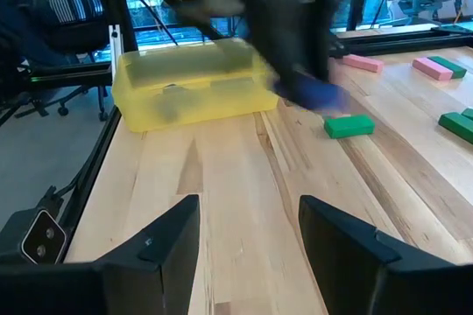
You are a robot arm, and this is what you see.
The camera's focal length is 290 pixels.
The axial distance from the jaws to the small flat green block is 278 millimeters.
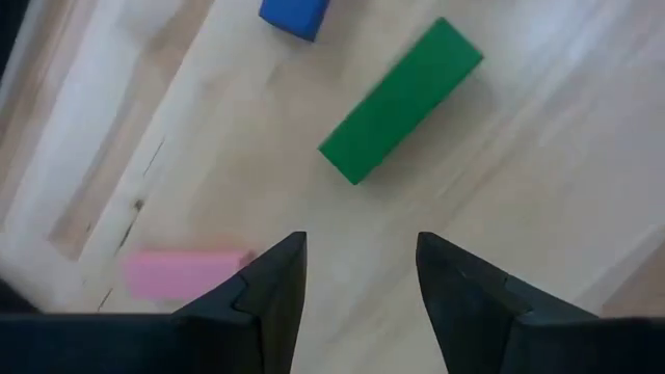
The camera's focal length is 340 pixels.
The axial distance from the jaws to the green block @ (400,100) is 54 millimeters.
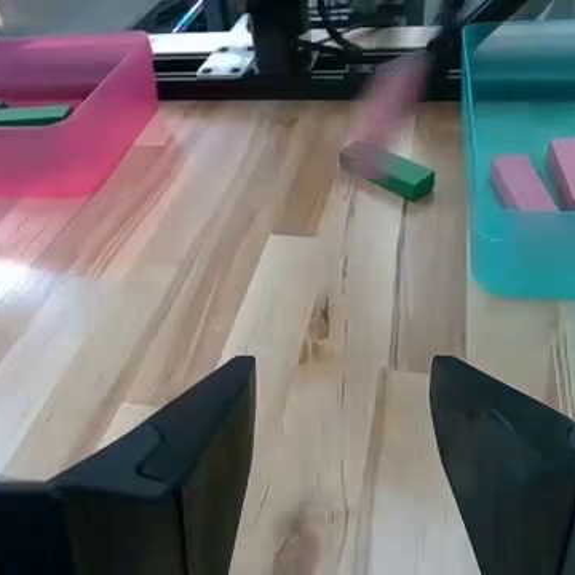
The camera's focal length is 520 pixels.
The axial distance from the jaws to the lone green block is 291 millimeters.
